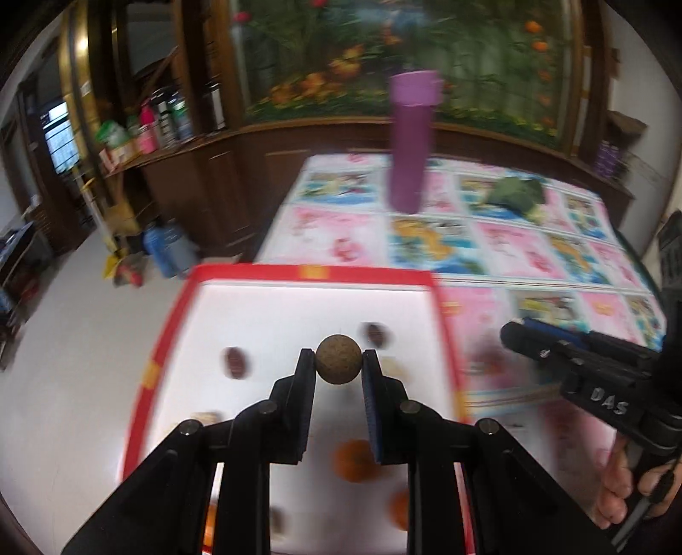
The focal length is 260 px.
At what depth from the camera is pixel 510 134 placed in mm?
928

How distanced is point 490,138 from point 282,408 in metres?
1.350

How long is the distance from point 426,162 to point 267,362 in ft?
1.070

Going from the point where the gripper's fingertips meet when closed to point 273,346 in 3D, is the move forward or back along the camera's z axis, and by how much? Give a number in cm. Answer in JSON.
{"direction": "forward", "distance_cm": 9.2}

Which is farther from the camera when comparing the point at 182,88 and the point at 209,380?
the point at 182,88

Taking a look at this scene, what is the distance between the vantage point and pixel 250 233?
149.2cm

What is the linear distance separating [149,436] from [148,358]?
3.995ft

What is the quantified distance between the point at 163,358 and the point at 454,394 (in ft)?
0.825

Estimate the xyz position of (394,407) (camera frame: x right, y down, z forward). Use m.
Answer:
(0.020, 0.042, 0.085)

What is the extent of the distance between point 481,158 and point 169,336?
1.348m

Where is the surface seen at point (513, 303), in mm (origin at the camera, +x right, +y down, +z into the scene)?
(202, 17, 255)

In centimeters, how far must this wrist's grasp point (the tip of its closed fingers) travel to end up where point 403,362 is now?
10.3

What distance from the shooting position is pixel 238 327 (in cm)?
23.6

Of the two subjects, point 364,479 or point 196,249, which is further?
point 196,249

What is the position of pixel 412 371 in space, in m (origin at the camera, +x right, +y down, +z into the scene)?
(0.062, 0.069, 0.207)

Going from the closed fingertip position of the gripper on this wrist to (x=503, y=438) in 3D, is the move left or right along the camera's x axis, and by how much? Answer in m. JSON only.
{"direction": "right", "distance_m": 0.049}

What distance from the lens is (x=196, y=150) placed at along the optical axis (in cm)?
100.6

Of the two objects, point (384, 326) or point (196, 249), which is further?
point (196, 249)

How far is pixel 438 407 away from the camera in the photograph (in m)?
0.183

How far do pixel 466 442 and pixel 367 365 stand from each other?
0.188ft

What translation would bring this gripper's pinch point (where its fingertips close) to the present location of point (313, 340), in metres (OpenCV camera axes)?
(-0.022, 0.010, 0.098)

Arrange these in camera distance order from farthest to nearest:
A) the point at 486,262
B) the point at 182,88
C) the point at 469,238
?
the point at 182,88 > the point at 469,238 > the point at 486,262

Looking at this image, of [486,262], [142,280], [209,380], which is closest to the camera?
[209,380]

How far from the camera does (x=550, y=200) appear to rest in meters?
0.407

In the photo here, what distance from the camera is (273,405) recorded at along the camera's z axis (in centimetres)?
7.9

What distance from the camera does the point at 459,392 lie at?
6.78 inches

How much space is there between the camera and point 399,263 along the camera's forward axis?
306mm
